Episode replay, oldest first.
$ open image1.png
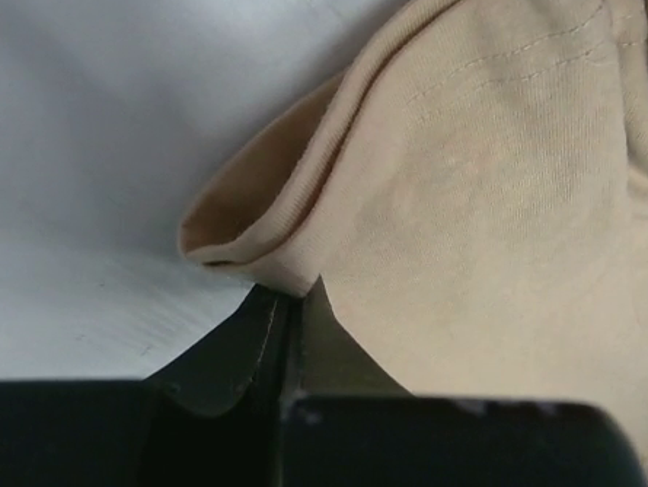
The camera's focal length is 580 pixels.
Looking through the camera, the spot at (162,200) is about one hundred twenty-two millimetres away.
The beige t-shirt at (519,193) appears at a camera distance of one hundred fifty-three millimetres.
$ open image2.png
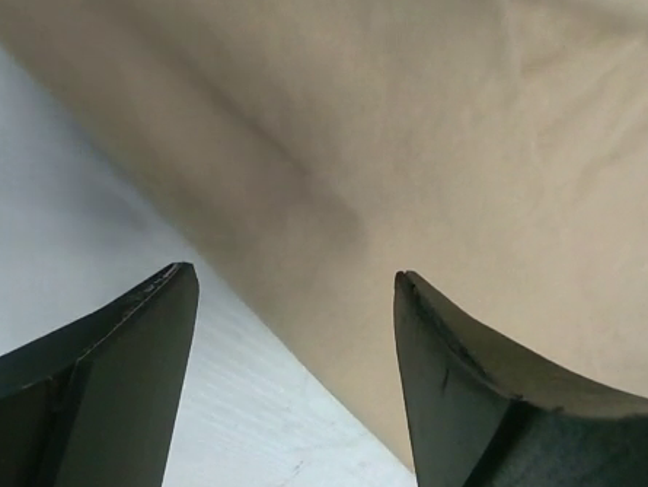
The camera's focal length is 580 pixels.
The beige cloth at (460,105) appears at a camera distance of one hundred sixty-one millimetres.
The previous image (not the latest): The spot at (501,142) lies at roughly one hundred forty millimetres from the camera.
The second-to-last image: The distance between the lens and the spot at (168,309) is one hundred forty-four millimetres.
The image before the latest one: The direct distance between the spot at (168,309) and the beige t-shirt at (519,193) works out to ninety-six millimetres.
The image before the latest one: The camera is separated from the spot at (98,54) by ninety-seven millimetres.
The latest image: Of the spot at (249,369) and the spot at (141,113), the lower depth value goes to the spot at (141,113).
